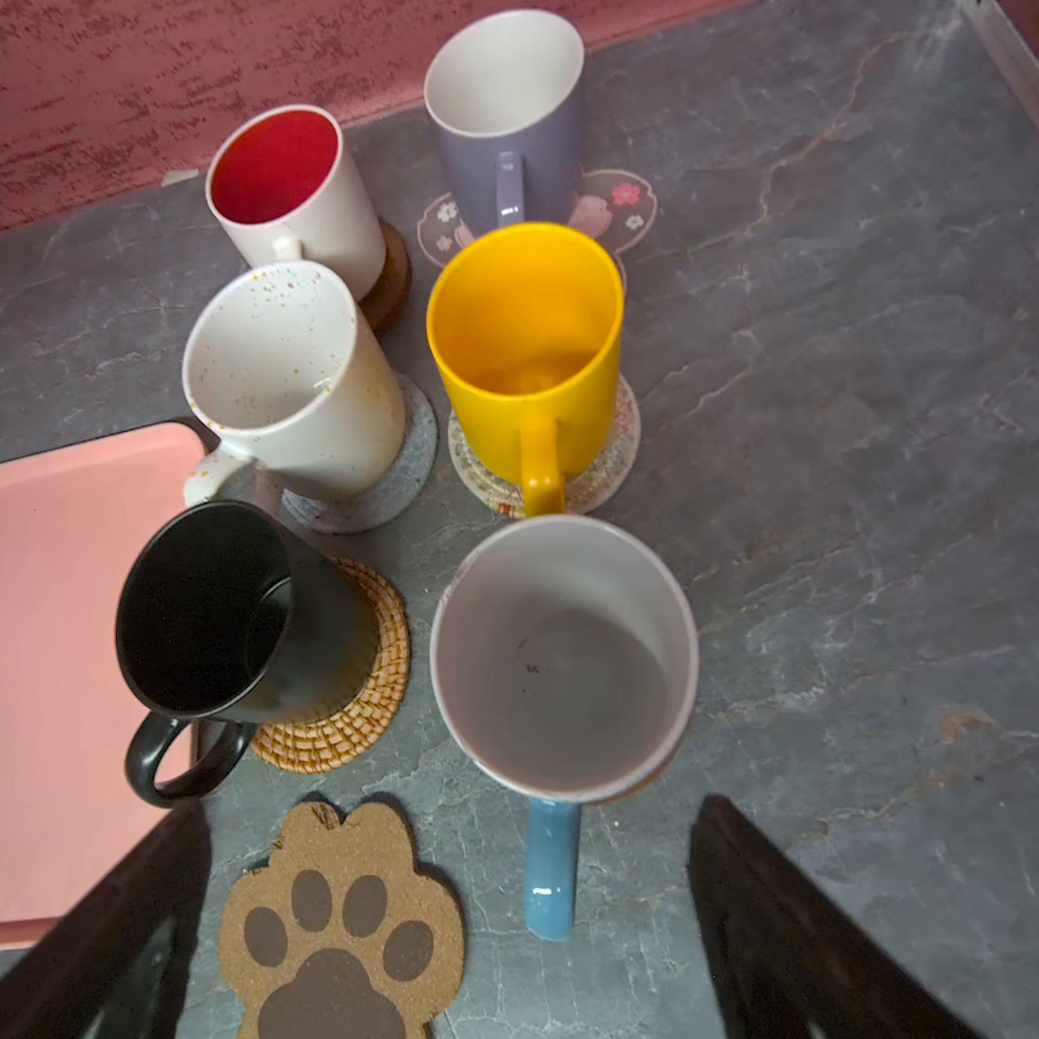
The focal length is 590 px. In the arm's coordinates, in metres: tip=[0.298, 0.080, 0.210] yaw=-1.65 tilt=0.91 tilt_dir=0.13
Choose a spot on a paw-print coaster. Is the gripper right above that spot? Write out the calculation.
Paw-print coaster: pixel (340, 936)
Where the gripper would land: (520, 808)
Gap right in the image ≈ -0.097 m
Gap up in the image ≈ -0.053 m
Image right, in the arm's axes = (cos(yaw), sin(yaw)) = (cos(-1.65), sin(-1.65)) = (-0.079, -0.997)
Image up, in the arm's axes = (-sin(yaw), cos(yaw)) = (0.997, -0.079)
Move = gap right × image right + gap up × image up = -0.097 × (-0.079, -0.997) + (-0.053) × (0.997, -0.079) = (-0.045, 0.101) m
New position = tip + move = (0.298, 0.080) + (-0.045, 0.101) = (0.253, 0.181) m
Length of the move = √((-0.045)² + 0.101²) = 0.111 m
Lined up (within 0.02 m)? 0.111 ≥ 0.02, so no
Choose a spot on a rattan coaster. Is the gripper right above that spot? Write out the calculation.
Rattan coaster: pixel (376, 691)
Where the gripper would land: (520, 808)
Gap right in the image ≈ -0.084 m
Gap up in the image ≈ 0.048 m
Image right, in the arm's axes = (cos(yaw), sin(yaw)) = (cos(-1.65), sin(-1.65)) = (-0.079, -0.997)
Image up, in the arm's axes = (-sin(yaw), cos(yaw)) = (0.997, -0.079)
Move = gap right × image right + gap up × image up = -0.084 × (-0.079, -0.997) + 0.048 × (0.997, -0.079) = (0.054, 0.080) m
New position = tip + move = (0.298, 0.080) + (0.054, 0.080) = (0.352, 0.160) m
Length of the move = √(0.054² + 0.080²) = 0.097 m
Lined up (within 0.02 m)? 0.097 ≥ 0.02, so no
